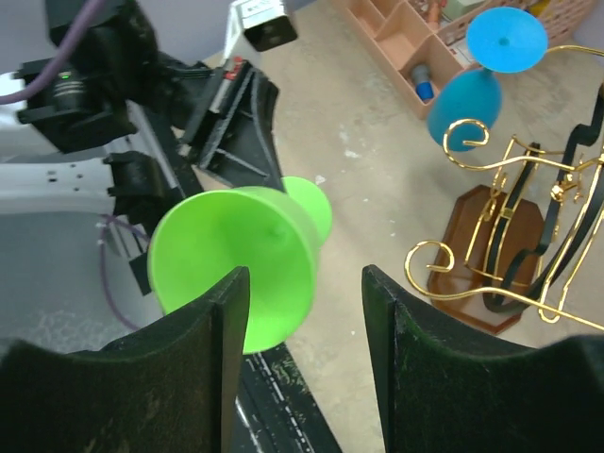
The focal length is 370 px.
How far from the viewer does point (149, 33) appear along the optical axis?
298 mm

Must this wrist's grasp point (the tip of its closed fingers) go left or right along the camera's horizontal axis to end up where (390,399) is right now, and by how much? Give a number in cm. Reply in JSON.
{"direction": "right", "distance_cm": 2.3}

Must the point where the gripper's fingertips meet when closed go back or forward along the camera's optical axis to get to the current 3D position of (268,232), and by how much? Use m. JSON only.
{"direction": "forward", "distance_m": 0.047}

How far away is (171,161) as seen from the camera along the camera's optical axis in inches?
26.24

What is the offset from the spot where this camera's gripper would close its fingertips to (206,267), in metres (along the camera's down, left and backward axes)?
(0.004, 0.055, -0.053)

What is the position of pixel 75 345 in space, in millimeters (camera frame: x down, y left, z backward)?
(182, 372, -584)

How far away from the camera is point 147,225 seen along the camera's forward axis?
0.59 m

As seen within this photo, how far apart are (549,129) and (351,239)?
1.247 feet

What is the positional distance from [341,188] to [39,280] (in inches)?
20.97

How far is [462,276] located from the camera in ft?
1.79

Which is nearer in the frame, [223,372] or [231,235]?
[223,372]

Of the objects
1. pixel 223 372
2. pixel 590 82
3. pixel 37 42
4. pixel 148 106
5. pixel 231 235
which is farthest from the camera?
pixel 590 82

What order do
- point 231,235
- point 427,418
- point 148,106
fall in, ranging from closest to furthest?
1. point 427,418
2. point 231,235
3. point 148,106

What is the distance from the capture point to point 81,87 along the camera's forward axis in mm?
318

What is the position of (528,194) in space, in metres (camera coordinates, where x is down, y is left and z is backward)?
(-0.058, -0.349, -0.584)

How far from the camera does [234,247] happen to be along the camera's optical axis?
20.4 centimetres

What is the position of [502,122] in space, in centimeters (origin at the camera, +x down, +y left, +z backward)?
(-18.5, -32.9, -62.3)

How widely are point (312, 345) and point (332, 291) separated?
3.44 inches

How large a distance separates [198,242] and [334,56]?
23.86 inches

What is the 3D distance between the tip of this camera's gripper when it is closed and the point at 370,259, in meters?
0.44

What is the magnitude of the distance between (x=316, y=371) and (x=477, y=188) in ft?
1.24

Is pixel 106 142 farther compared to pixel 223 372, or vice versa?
pixel 106 142

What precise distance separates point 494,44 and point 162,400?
1.362 feet

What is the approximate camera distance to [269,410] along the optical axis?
0.54m

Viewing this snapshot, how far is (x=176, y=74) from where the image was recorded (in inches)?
12.95

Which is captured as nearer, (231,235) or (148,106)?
(231,235)

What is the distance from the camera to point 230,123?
1.060 feet
